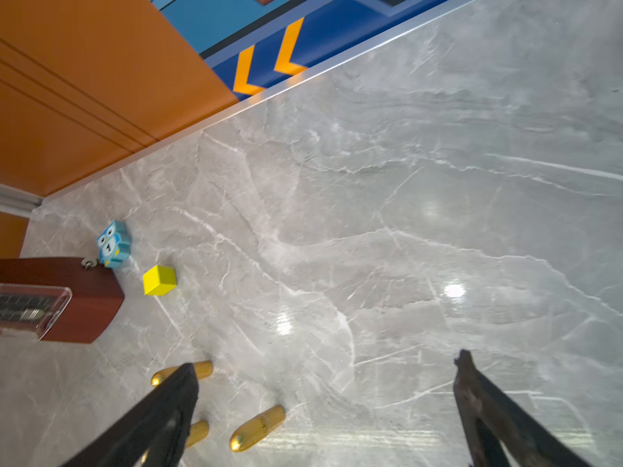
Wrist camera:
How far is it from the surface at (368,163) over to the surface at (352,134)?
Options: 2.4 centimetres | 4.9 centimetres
4.9 centimetres
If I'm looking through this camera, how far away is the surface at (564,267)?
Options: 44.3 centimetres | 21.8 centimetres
21.8 centimetres
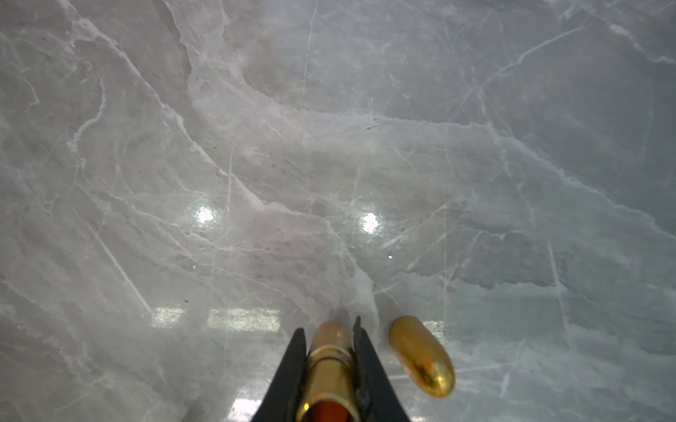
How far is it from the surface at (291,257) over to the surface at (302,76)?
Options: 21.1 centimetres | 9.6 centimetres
9.6 centimetres
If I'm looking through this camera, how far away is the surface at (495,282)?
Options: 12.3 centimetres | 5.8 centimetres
12.3 centimetres
